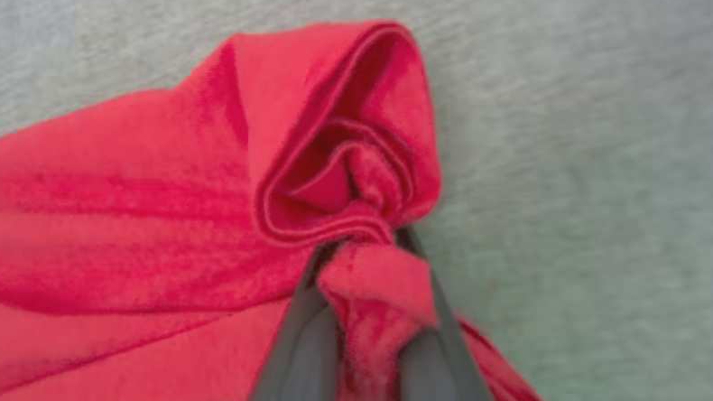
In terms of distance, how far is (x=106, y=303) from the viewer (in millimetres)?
114

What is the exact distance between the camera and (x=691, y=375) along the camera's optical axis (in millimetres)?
93

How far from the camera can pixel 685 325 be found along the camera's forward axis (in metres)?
0.093

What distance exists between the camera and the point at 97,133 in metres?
0.112

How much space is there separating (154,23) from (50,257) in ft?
0.224

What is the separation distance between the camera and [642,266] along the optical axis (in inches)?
3.73

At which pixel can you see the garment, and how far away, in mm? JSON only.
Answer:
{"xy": [56, 262], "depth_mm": 115}

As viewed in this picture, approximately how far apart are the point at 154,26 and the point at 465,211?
0.096 m

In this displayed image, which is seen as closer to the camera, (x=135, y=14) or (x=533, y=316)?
(x=533, y=316)

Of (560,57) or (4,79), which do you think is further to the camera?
(4,79)

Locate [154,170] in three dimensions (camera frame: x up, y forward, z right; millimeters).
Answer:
(8, 109, -50)

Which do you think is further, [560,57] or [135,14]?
[135,14]

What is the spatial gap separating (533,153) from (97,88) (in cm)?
11.6

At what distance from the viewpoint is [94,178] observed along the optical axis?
0.368ft

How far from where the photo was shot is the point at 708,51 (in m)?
0.092

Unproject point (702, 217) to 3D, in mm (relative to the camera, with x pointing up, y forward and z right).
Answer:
(-4, 92, 74)

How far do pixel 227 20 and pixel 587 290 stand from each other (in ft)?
0.360

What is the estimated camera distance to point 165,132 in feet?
0.357
